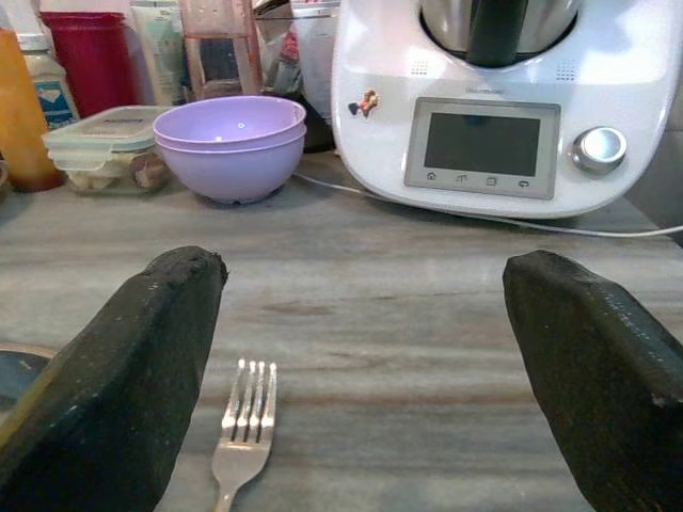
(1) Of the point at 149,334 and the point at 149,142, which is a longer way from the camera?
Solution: the point at 149,142
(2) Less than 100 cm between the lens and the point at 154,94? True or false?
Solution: true
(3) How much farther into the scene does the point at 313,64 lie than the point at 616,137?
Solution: 21.0 cm
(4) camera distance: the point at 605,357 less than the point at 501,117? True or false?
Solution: true
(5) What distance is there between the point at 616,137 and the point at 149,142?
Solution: 40.5 cm
